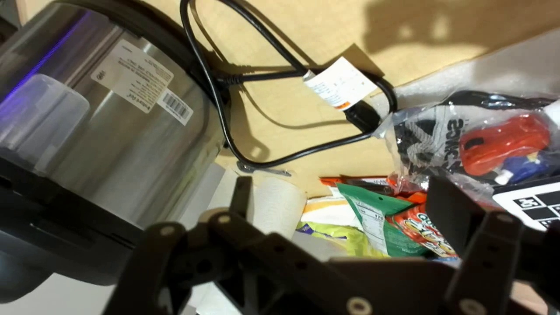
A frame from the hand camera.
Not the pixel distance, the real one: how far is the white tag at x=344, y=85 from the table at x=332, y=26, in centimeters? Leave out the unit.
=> 5.1
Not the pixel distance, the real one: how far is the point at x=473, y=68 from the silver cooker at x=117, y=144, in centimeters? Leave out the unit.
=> 31.7
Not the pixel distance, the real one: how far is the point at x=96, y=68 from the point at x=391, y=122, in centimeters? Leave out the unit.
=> 28.2
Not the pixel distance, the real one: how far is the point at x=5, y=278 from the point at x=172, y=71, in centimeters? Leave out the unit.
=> 24.0
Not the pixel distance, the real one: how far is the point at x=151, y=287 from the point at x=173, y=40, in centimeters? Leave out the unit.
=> 33.2
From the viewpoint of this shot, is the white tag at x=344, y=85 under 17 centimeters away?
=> no
